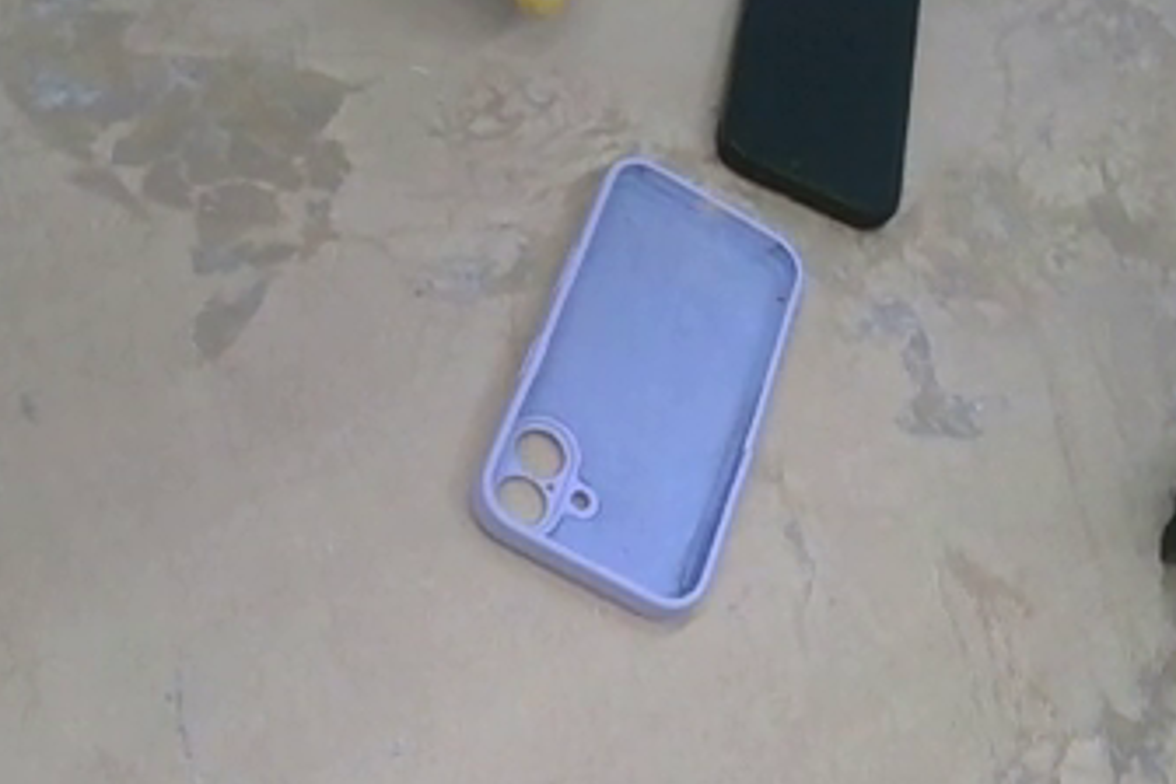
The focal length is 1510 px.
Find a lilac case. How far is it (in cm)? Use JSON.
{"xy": [652, 365], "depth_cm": 47.7}
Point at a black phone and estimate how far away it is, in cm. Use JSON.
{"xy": [817, 103], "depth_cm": 54.0}
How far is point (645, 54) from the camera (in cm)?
53.5
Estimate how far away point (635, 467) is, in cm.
46.1
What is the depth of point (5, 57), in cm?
44.9
